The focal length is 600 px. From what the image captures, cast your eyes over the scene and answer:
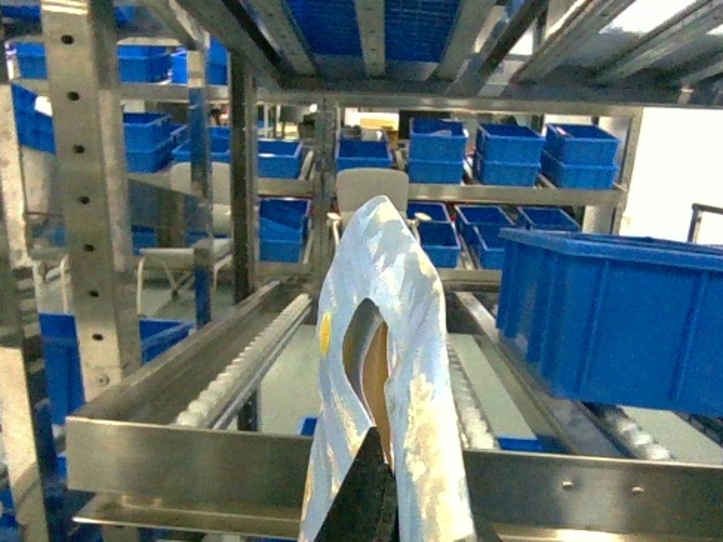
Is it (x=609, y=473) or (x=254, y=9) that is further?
(x=254, y=9)

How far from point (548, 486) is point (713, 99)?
3.606ft

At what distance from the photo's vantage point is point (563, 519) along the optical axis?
511mm

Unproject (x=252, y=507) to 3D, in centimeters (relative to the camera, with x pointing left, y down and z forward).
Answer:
(10.0, 21.8, 52.8)

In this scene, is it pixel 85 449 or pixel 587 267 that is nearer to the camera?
pixel 85 449

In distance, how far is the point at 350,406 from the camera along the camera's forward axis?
0.126 meters

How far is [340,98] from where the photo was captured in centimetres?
132.5

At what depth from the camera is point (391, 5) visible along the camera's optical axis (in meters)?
0.927

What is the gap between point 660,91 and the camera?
4.228 ft

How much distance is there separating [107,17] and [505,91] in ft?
3.011

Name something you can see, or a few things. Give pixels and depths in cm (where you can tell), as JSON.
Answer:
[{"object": "conveyor", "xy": [231, 363], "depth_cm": 85.6}, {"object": "flower gift bag", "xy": [424, 342]}]

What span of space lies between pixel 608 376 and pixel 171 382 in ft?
1.689

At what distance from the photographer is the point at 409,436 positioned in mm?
76

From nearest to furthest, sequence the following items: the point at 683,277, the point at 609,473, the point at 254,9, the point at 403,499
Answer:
the point at 403,499 → the point at 609,473 → the point at 683,277 → the point at 254,9

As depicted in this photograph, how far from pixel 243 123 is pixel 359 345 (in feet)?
3.638

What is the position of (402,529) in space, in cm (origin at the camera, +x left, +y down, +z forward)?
(-0.5, 3.3, 7.4)

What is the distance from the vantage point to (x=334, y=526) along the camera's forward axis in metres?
0.069

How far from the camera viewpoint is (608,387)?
63.5cm
